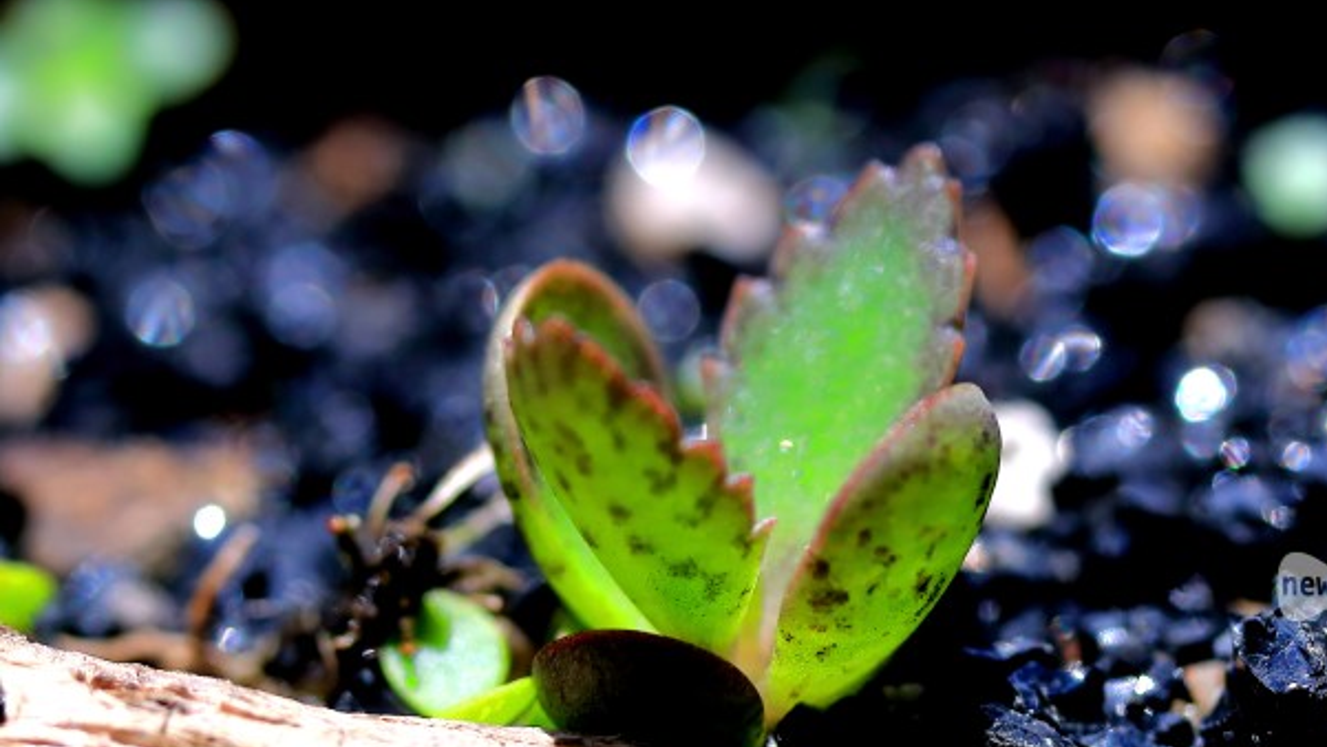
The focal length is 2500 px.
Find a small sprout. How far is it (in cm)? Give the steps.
Location: (765, 476)
Opposite edges: (539, 701), (954, 188)
Size in the image = sqrt((954 - 539)^2 + (701 - 188)^2) = 660 px
True size: about 2.6 cm
Distance from the camera = focal length * true size / size in the image = 2500 * 2.6 / 660 = 9.8 cm
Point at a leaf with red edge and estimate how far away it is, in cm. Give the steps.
Location: (840, 345)
Opposite edges: (765, 580), (937, 151)
Size in the image = sqrt((937 - 765)^2 + (580 - 151)^2) = 462 px
True size: about 1.9 cm
Distance from the camera = focal length * true size / size in the image = 2500 * 1.9 / 462 = 10.3 cm
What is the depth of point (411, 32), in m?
0.157
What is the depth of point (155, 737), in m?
0.095
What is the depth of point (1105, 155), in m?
0.146
